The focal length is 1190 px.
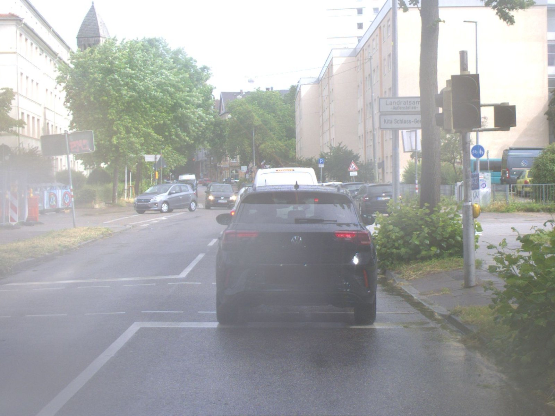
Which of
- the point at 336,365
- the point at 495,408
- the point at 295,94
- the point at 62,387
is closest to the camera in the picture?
the point at 495,408

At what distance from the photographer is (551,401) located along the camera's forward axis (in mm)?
8590

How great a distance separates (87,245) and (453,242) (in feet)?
43.4

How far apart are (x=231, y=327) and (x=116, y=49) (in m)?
64.9

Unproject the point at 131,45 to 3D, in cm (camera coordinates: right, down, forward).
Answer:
(-931, -1026, 7566)

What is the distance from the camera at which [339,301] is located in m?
12.4

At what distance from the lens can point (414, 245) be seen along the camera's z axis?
20.3 metres

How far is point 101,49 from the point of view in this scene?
252ft

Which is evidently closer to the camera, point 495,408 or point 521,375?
point 495,408

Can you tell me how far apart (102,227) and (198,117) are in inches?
1557

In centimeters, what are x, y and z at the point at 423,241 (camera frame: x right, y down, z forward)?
(244, 56, 1995)

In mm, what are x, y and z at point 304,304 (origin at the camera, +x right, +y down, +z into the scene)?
(288, 1007, 12525)

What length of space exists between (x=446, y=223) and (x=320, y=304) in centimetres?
828

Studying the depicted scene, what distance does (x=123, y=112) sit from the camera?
7477 centimetres

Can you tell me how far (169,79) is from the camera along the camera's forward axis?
74.4 meters

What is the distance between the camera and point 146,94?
244 ft

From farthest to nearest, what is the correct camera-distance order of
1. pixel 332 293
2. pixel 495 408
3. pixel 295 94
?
pixel 295 94
pixel 332 293
pixel 495 408

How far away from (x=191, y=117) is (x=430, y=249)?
190 ft

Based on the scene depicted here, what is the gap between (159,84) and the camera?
74343 millimetres

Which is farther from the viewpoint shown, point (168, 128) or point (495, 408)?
point (168, 128)

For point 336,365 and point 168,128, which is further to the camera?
point 168,128

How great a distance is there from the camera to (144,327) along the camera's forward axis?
12.8m

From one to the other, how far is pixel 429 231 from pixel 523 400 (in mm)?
11382
